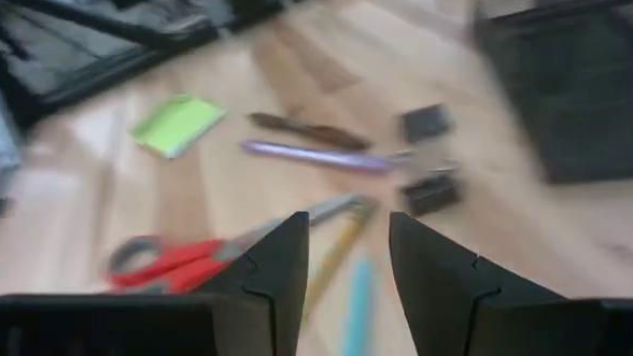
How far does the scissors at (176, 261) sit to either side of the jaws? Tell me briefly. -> 4.1 inches left, approximately.
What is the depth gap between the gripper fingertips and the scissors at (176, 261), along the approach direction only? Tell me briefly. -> 3.8 inches forward.
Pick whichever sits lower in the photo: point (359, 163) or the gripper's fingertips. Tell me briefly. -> The gripper's fingertips are lower in the photo.
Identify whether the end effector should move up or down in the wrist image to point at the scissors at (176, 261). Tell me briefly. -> Down, in its own frame.
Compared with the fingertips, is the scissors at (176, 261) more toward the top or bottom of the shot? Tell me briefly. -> The scissors at (176, 261) is nearer the bottom of the shot than the fingertips.
